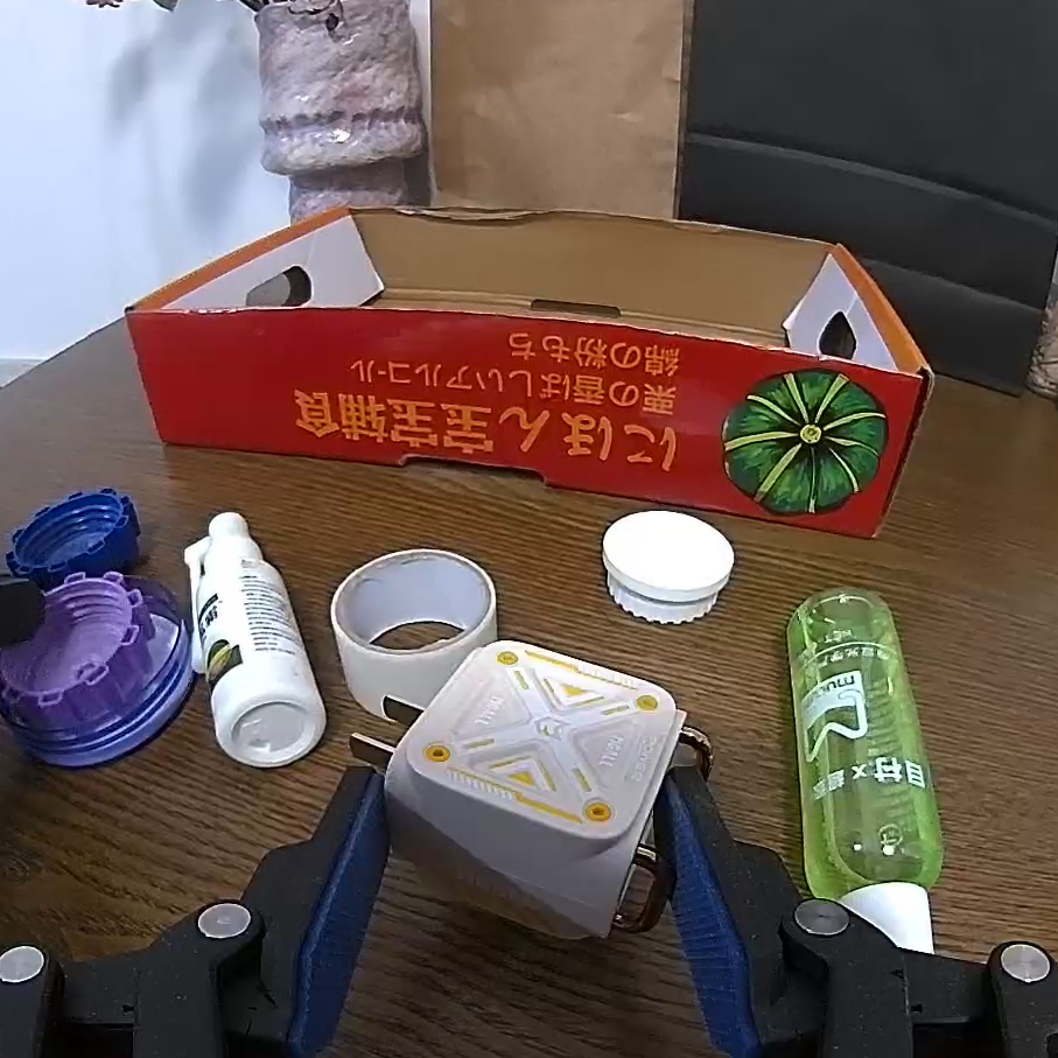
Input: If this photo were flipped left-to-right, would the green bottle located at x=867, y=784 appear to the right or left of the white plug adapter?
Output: left
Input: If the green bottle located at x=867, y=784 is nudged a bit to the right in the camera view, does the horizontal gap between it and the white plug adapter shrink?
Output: no
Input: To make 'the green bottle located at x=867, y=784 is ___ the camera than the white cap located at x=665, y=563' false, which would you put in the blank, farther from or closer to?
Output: farther from
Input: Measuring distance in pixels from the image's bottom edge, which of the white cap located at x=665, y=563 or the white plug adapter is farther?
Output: the white cap
